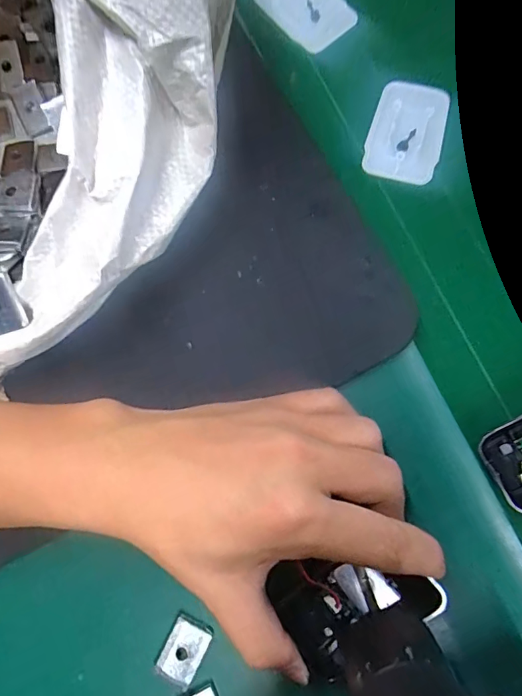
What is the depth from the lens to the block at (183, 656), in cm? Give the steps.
Edges: (198, 623), (170, 682)
Real span across the view ~ 3.2 cm
Span in pixels = sqrt((198 - 170)**2 + (682 - 623)**2) = 65 px
Focal length ~ 460 px
Depth = focal length * real span / span in pixels = 460 * 3.2 / 65 = 22.6 cm
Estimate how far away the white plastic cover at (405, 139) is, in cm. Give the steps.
Edges: (416, 83), (394, 181)
Real span across the view ~ 6.3 cm
Span in pixels = sqrt((416 - 394)**2 + (181 - 83)**2) = 100 px
Depth = focal length * real span / span in pixels = 460 * 6.3 / 100 = 29.0 cm
